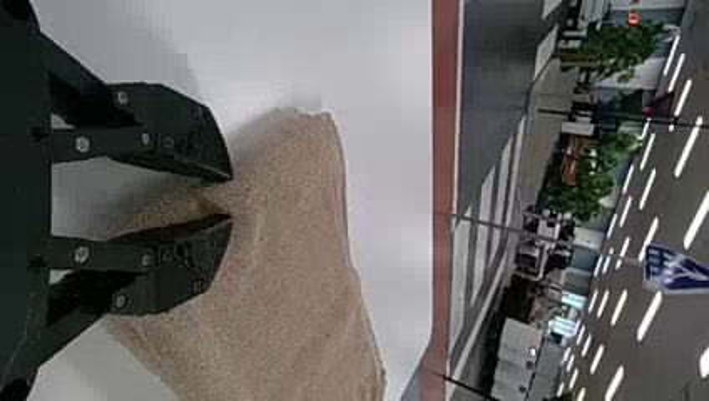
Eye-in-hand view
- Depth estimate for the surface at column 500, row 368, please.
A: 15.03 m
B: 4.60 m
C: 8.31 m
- C
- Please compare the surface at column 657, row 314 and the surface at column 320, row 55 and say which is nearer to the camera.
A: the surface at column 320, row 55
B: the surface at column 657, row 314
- A
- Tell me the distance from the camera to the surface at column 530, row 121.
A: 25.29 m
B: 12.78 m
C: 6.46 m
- C
